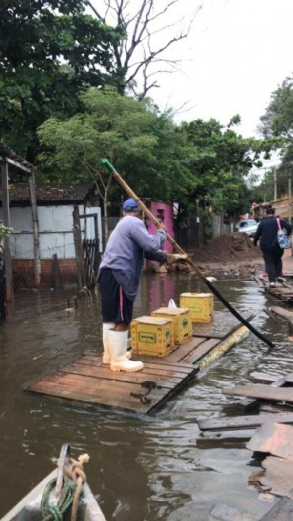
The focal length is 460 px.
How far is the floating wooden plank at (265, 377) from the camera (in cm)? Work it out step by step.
Edge pixels: (249, 373), (283, 377)
True span ≈ 38.8 cm
Span in pixels = √((283 − 249)² + (377 − 373)²) = 34 px
Distance = focal length × true span ÷ span in pixels = 460 × 38.8 ÷ 34 = 524.9 cm
